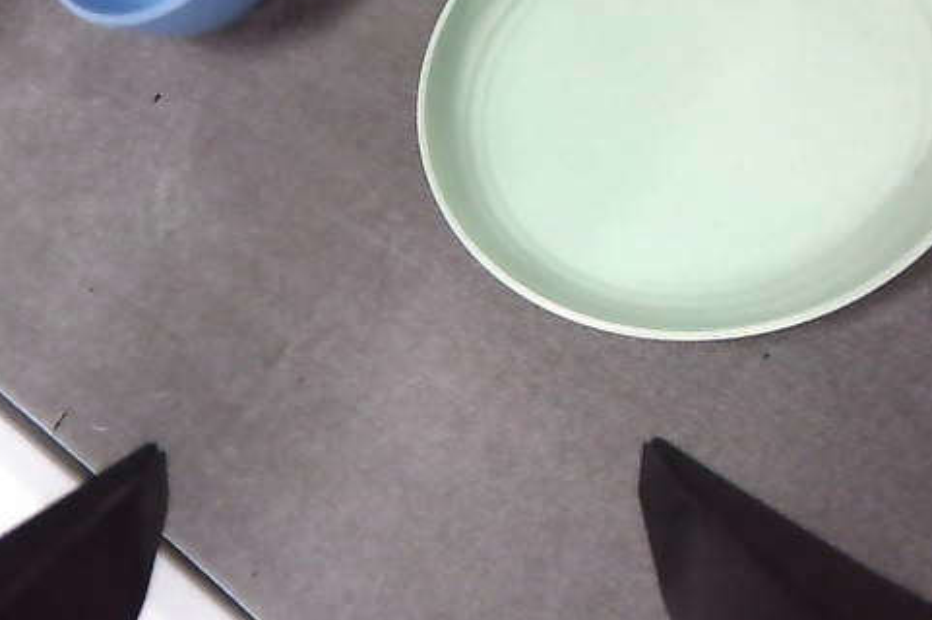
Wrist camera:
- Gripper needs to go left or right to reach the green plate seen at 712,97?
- The side of the gripper that the green plate seen at 712,97 is on is the right.
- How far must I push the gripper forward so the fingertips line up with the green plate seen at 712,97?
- The green plate seen at 712,97 lies ahead of the gripper tips, along the gripper axis, by 8.9 inches.
